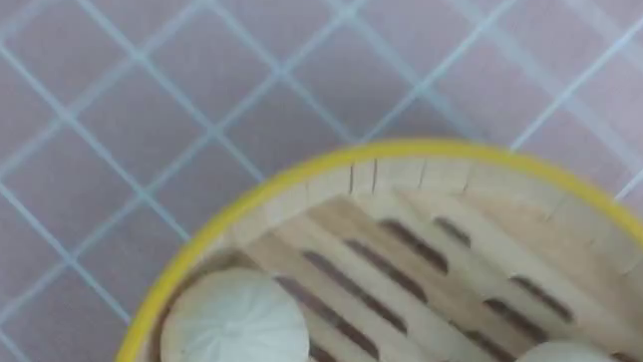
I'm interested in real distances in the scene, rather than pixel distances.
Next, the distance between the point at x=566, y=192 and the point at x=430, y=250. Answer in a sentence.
My estimate is 0.056 m.

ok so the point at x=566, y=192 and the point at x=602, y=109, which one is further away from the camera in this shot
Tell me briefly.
Looks like the point at x=602, y=109.

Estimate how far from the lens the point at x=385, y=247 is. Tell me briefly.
Looks like 0.328 m.

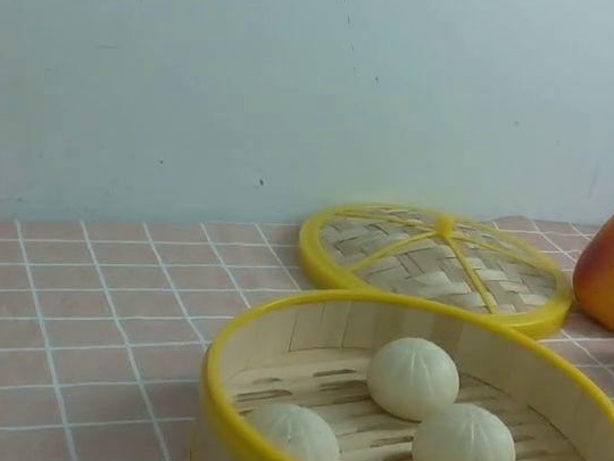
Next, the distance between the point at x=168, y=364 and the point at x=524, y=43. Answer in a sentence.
My estimate is 0.480 m.

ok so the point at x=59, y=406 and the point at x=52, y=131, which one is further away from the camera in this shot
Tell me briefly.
Looks like the point at x=52, y=131.

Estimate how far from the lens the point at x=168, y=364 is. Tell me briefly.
Looks like 0.647 m.

